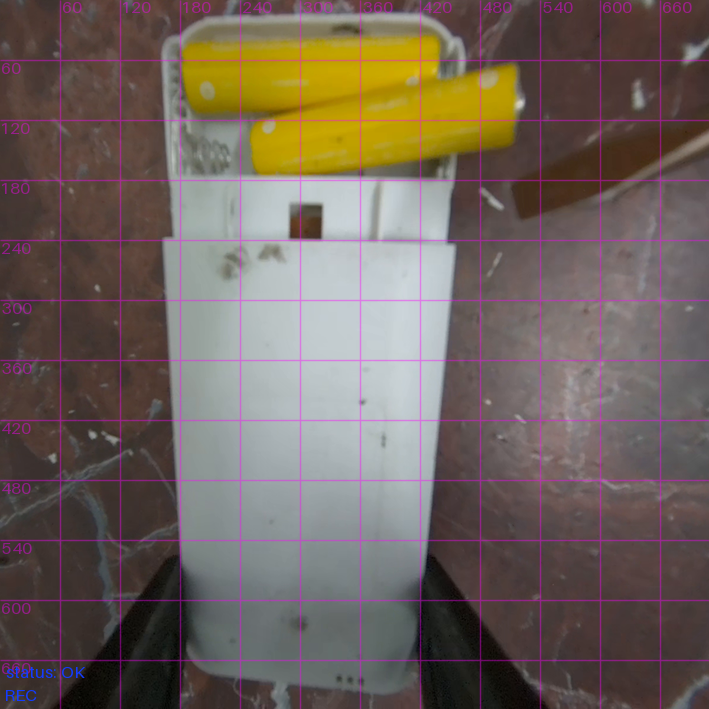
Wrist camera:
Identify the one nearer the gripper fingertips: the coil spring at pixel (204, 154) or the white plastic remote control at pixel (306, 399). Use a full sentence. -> If you compare the coil spring at pixel (204, 154) and the white plastic remote control at pixel (306, 399), the one nearest the gripper jaws is the white plastic remote control.
